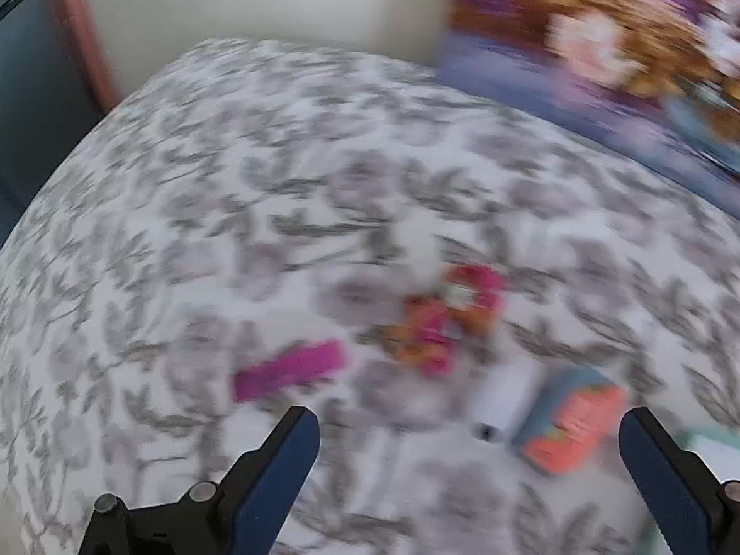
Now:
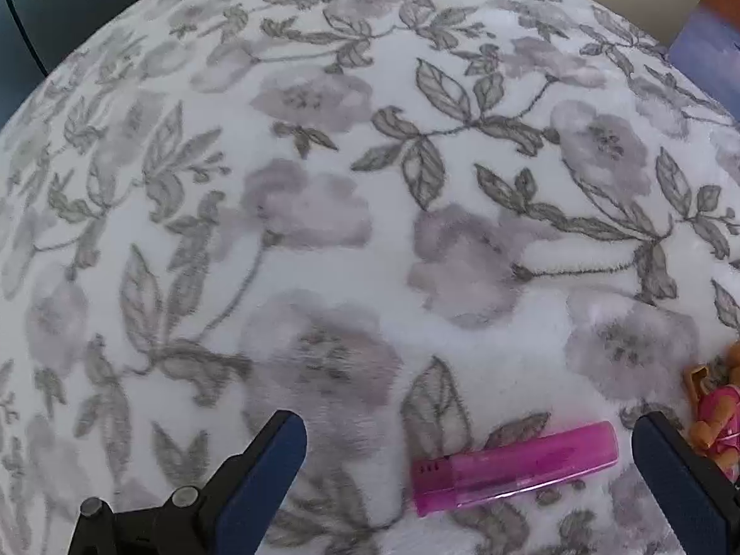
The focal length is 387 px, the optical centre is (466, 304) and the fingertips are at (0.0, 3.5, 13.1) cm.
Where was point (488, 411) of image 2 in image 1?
[271, 343]
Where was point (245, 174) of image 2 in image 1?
[161, 252]
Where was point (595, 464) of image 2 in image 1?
[330, 364]
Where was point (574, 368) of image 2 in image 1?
[319, 312]
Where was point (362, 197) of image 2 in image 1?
[213, 249]
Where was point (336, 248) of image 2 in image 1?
[201, 278]
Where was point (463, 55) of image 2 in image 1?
[276, 144]
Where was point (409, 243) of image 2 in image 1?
[233, 267]
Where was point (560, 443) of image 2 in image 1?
[306, 354]
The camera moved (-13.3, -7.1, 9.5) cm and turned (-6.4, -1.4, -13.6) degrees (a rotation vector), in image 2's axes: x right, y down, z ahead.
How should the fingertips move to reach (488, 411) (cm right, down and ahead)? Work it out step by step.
Same point in image 1: (271, 343)
Lens distortion: too large to triangulate
Depth ≈ 14.4 cm
Right of the camera = (x - centre x) × depth / focal length = (488 - 466) × 14.4 / 387 = 0.8 cm
Down from the camera = (y - centre y) × depth / focal length = (411 - 304) × 14.4 / 387 = 4.0 cm
Offset = (right, down, depth) - fingertips = (0.8, 4.0, 14.4) - (0.0, 3.5, 13.1) = (0.8, 0.5, 1.3) cm
Between the fingers? maybe
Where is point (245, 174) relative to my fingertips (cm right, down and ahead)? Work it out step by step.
Same point in image 1: (161, 252)
Lens distortion: too large to triangulate
Depth ≈ 15.9 cm
Right of the camera ≈ -10.8 cm
Down from the camera ≈ -6.3 cm
Offset = (right, down, depth) - fingertips = (-10.8, -6.3, 15.9) - (0.0, 3.5, 13.1) = (-10.8, -9.8, 2.8) cm
Between the fingers? no
